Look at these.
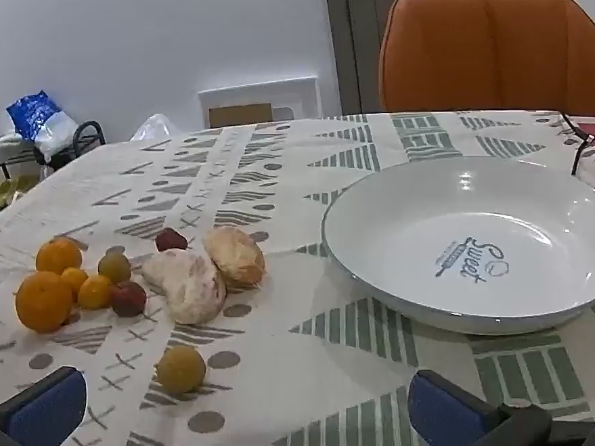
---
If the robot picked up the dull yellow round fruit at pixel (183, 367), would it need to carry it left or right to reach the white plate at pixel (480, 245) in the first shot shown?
Right.
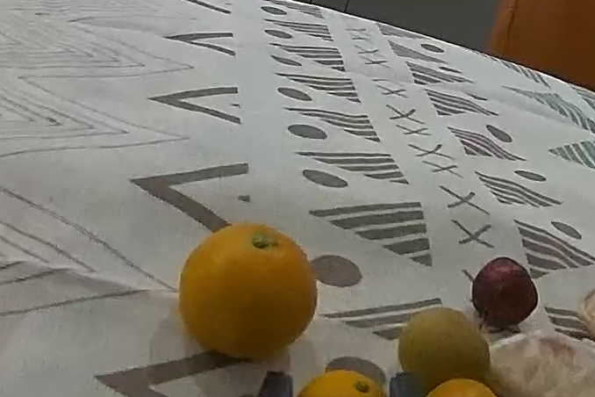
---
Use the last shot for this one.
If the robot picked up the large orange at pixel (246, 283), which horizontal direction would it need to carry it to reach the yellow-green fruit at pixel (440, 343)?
Right.
